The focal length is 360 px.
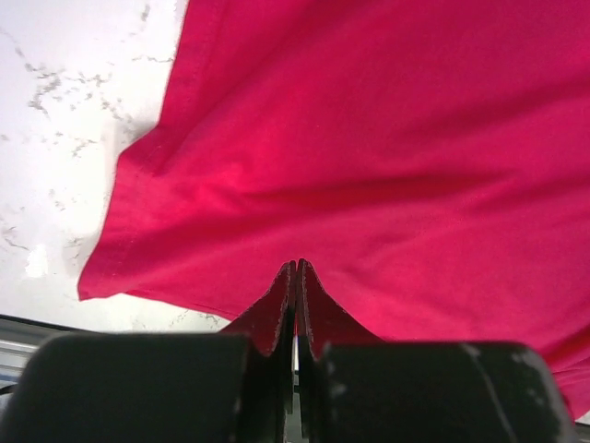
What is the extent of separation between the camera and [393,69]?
0.177m

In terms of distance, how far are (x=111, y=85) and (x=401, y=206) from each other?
0.579ft

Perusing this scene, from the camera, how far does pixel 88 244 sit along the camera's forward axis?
0.794ft

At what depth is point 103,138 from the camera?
0.195m

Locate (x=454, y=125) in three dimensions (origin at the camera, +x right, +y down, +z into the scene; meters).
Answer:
(0.085, -0.053, 0.198)

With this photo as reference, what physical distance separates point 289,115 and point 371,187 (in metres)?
0.068

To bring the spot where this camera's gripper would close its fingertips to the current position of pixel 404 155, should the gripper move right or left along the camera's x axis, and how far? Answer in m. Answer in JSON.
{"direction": "right", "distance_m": 0.062}

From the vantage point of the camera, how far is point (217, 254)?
0.243 metres

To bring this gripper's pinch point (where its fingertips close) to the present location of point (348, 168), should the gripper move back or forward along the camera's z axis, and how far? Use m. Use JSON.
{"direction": "forward", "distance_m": 0.063}

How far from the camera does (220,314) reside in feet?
0.945

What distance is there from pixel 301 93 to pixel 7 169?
174mm

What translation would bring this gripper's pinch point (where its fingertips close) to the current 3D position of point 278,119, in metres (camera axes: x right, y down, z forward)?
(-0.010, -0.073, 0.042)

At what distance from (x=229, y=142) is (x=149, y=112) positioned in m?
0.043

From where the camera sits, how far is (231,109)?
18.5cm

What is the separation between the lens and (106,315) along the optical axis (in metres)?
0.290

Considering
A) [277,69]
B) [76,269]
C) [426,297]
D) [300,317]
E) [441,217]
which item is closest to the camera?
[300,317]

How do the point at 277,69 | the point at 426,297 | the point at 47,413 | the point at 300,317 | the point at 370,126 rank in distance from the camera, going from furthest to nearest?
the point at 426,297 > the point at 370,126 > the point at 277,69 > the point at 300,317 > the point at 47,413

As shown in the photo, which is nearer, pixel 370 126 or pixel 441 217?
pixel 370 126

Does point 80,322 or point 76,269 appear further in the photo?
point 80,322

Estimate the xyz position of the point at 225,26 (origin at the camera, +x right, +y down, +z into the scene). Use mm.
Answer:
(-34, -89, 162)

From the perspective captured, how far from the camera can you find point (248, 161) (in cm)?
20.5

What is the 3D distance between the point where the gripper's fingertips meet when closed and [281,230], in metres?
0.089

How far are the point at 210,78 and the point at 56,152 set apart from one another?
0.328 ft

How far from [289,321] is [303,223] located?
15.0 cm

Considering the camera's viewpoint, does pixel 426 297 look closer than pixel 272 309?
No

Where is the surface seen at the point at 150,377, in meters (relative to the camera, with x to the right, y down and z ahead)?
(-0.013, 0.014, 0.031)

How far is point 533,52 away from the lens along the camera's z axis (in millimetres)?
174
